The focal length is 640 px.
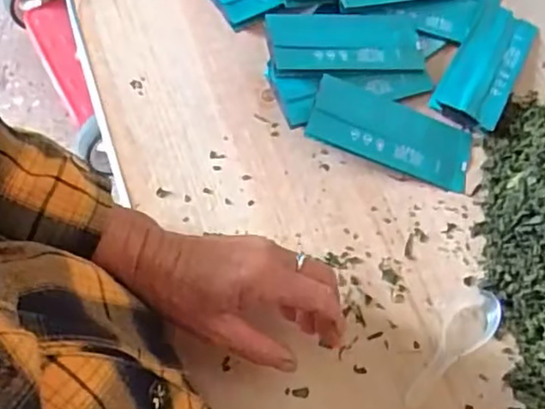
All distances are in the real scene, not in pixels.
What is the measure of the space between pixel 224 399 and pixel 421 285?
0.166m

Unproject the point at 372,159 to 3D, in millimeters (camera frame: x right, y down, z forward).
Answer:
(78, -35, 502)

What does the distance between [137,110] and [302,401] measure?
26.8cm

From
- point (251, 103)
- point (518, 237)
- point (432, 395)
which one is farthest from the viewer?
point (251, 103)

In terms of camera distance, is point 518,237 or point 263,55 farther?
point 263,55

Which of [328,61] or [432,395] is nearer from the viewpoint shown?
[432,395]

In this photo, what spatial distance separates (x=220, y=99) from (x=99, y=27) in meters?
0.132

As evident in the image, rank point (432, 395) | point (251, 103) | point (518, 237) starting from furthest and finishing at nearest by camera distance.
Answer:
1. point (251, 103)
2. point (518, 237)
3. point (432, 395)

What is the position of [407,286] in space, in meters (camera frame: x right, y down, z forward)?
(0.100, 0.061, 0.480)

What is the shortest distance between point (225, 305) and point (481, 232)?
0.229m

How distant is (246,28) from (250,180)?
0.149m

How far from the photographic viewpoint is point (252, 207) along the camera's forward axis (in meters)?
0.504

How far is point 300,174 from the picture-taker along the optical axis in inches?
20.27

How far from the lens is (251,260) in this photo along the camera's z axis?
37.9cm

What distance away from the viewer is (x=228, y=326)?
38.5 cm

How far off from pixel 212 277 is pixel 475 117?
0.279 m

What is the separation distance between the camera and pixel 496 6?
0.591 metres

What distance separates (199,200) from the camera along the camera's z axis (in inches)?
19.74

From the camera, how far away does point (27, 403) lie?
209 mm

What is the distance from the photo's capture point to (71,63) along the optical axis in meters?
1.266

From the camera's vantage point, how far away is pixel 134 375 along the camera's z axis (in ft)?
0.985

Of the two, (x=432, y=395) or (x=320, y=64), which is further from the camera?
(x=320, y=64)

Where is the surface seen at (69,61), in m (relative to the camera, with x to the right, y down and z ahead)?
(-0.404, -0.285, 1.271)
